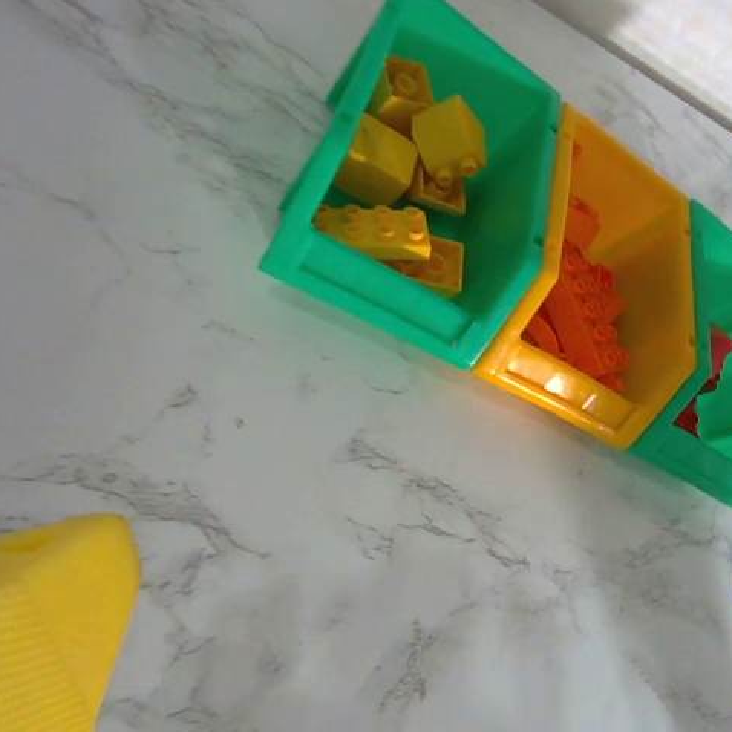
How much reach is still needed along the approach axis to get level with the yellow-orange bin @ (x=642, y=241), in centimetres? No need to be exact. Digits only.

35

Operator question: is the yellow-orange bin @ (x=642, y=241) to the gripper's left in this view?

no

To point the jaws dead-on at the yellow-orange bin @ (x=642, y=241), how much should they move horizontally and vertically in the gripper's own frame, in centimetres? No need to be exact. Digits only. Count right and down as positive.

(14, 6)

